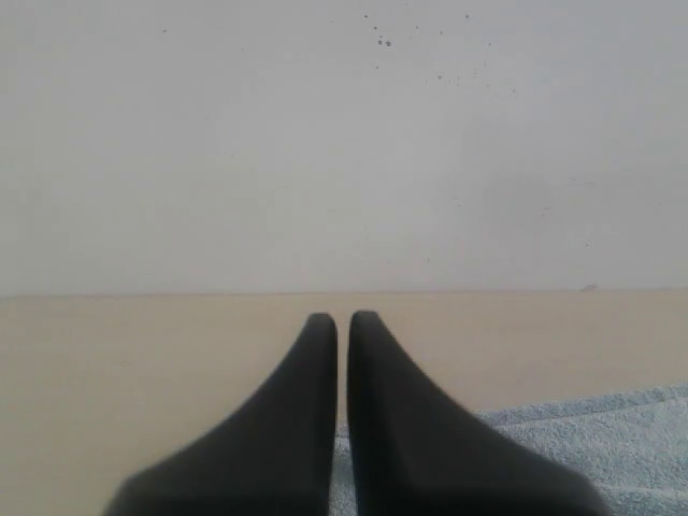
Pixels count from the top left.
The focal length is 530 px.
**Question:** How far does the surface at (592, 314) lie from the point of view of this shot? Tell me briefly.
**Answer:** I'd estimate 0.650m.

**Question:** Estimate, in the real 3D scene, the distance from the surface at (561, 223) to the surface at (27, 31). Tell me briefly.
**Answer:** My estimate is 0.664m.

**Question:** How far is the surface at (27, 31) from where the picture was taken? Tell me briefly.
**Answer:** Its depth is about 0.584m.

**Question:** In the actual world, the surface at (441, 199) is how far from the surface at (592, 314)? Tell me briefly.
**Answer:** I get 0.230m.

